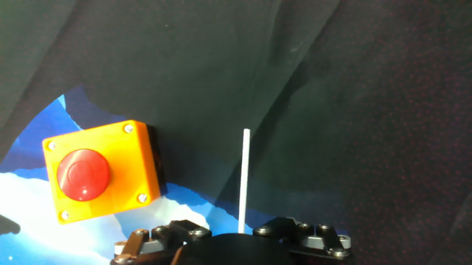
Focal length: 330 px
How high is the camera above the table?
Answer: 333 mm
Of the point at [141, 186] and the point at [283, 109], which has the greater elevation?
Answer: The point at [141, 186]
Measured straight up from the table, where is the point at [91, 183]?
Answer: 84 mm
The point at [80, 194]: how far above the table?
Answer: 85 mm
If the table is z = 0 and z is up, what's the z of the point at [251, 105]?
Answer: 0 mm
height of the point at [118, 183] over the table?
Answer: 65 mm
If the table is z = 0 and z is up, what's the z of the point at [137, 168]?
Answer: 63 mm
